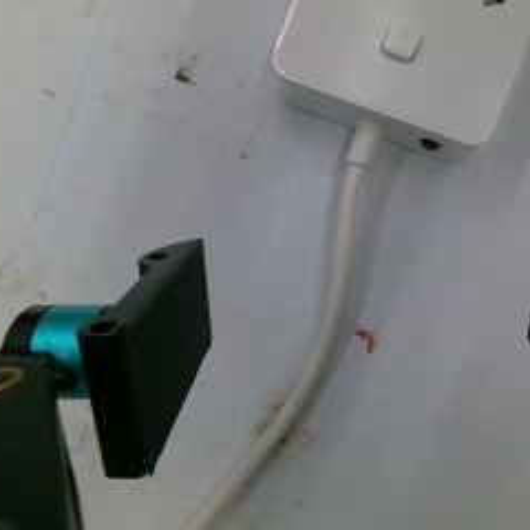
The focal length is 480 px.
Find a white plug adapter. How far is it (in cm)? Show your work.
Pixel: (405, 62)
Endpoints: (281, 80), (511, 80)
Span in pixels = 511 - 281 = 230 px
Actual span ≈ 8.4 cm
Distance from the camera = focal length · actual span / span in pixels = 480 · 8.4 / 230 = 17.5 cm
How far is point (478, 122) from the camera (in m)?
0.17
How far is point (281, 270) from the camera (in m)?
0.20
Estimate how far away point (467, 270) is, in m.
0.20
